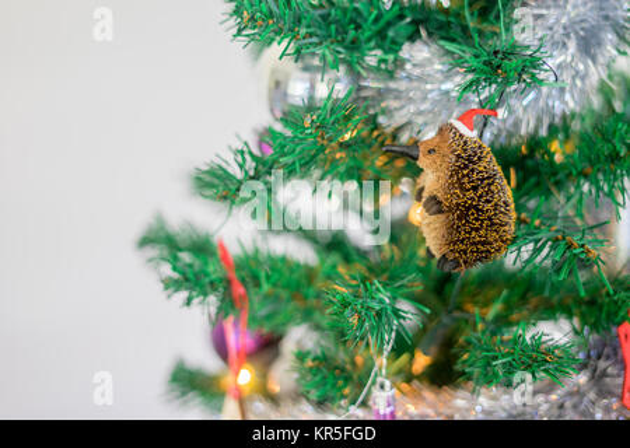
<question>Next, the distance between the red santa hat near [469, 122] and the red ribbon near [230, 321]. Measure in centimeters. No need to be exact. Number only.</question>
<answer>23</answer>
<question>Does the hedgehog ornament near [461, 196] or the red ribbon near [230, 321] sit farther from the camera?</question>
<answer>red ribbon</answer>
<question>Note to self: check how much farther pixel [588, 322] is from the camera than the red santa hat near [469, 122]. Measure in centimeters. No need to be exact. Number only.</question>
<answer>9</answer>
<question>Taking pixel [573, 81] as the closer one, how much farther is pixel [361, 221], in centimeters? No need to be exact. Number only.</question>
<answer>10</answer>
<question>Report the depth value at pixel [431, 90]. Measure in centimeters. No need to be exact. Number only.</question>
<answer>50</answer>
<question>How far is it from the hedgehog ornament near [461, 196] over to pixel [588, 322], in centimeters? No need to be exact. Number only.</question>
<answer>16</answer>
